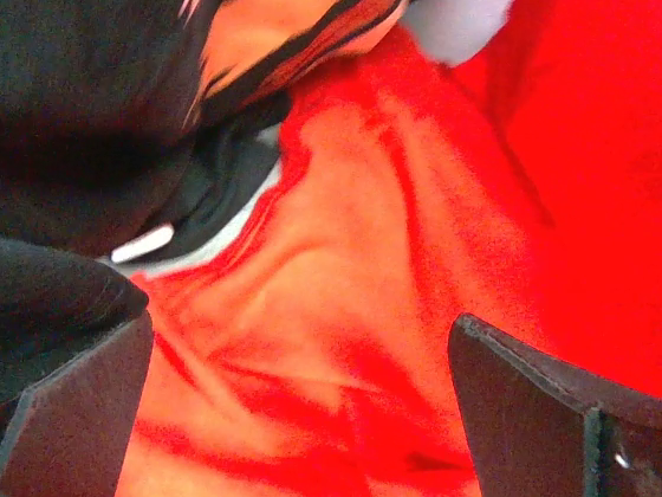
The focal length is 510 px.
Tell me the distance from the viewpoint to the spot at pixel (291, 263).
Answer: Approx. 25.8cm.
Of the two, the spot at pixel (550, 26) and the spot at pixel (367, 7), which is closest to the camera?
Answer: The spot at pixel (367, 7).
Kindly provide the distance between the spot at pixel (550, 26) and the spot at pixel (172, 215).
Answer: Approx. 21.9cm.
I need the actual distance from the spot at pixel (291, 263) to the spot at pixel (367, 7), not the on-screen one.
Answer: Approx. 12.3cm.
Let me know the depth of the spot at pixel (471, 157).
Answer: Approx. 31.6cm.
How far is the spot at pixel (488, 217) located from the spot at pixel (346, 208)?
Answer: Approx. 8.2cm.
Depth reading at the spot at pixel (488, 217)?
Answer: Approx. 29.4cm.
